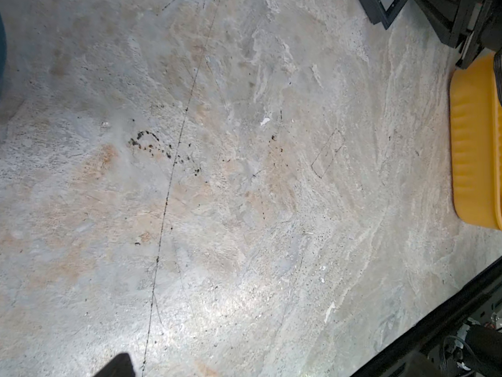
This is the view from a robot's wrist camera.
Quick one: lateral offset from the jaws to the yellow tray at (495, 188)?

right 29.9 cm

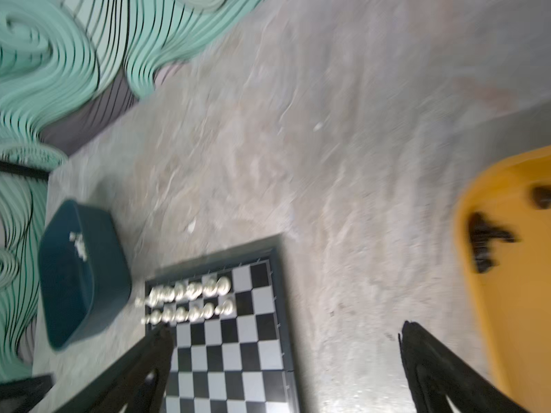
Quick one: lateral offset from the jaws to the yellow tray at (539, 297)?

right 20.1 cm

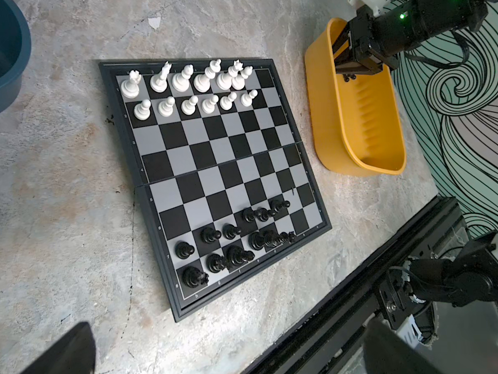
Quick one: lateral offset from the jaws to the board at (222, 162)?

left 0.4 cm

